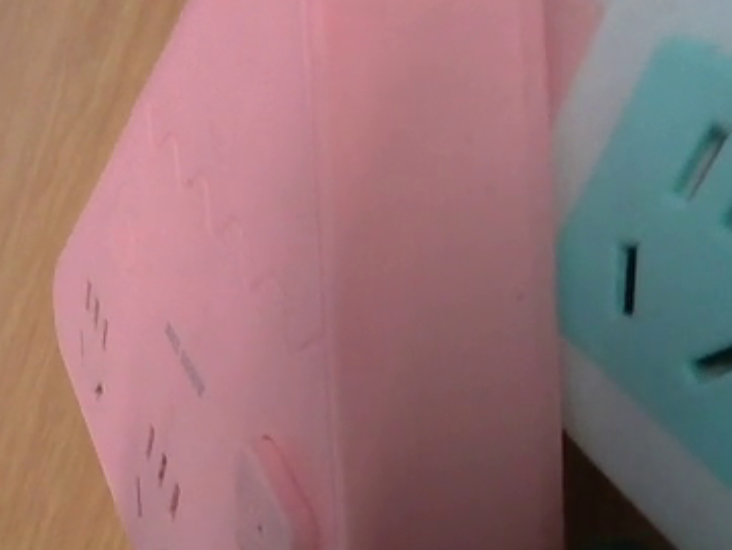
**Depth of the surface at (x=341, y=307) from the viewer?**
around 83mm

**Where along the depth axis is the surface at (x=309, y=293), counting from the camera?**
around 85mm

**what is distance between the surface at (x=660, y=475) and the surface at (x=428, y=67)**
around 49mm

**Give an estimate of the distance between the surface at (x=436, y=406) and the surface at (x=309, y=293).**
around 18mm

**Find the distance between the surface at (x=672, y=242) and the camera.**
around 87mm

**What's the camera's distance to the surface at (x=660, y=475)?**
around 87mm

